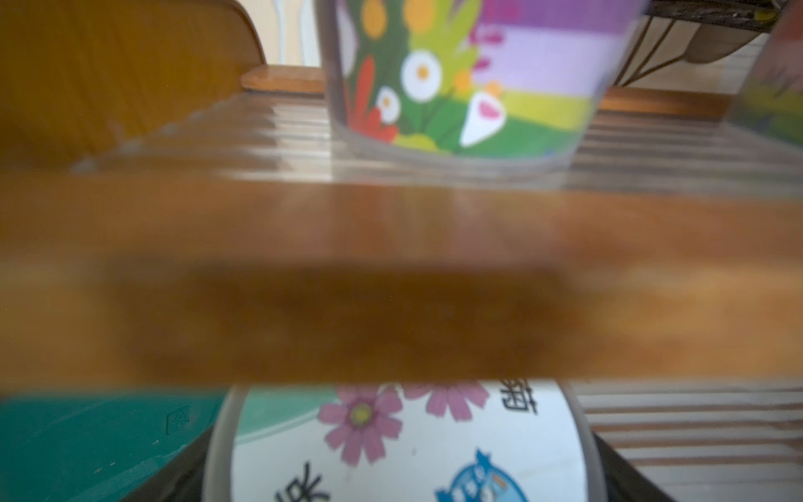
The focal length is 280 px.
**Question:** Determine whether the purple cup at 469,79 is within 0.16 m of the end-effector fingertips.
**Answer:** Yes.

